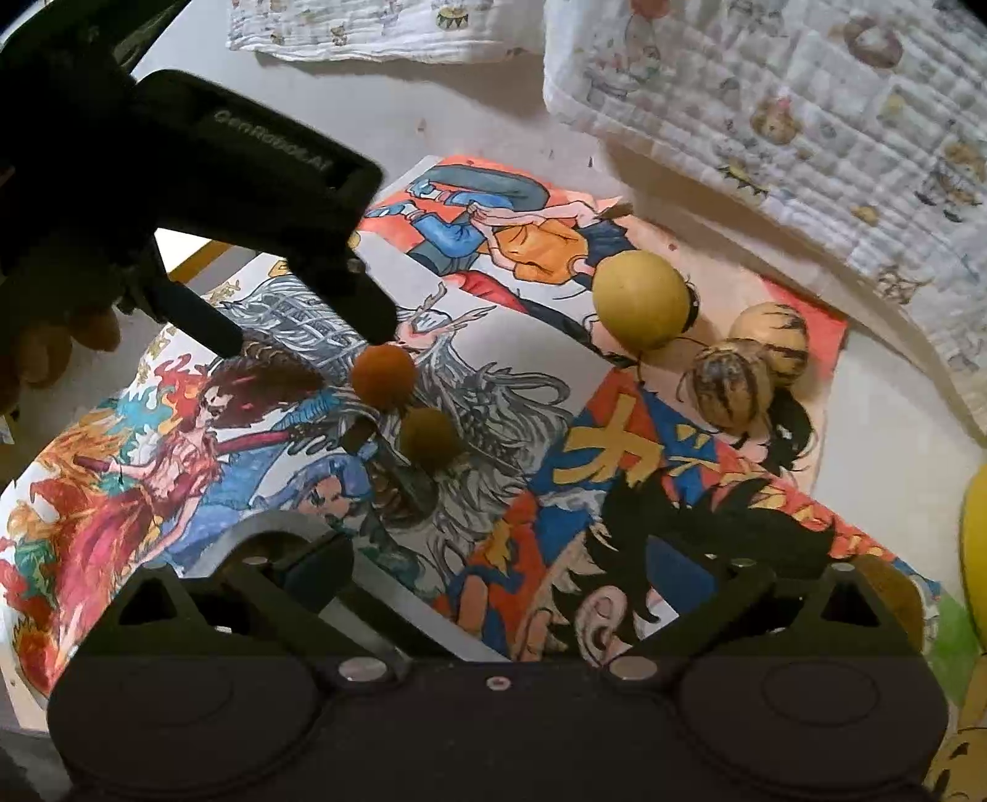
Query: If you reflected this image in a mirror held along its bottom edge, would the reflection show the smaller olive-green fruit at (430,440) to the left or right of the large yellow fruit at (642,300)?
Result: Left
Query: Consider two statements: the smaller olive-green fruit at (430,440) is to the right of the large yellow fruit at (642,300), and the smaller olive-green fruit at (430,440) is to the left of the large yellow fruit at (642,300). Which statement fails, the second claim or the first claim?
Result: The first claim
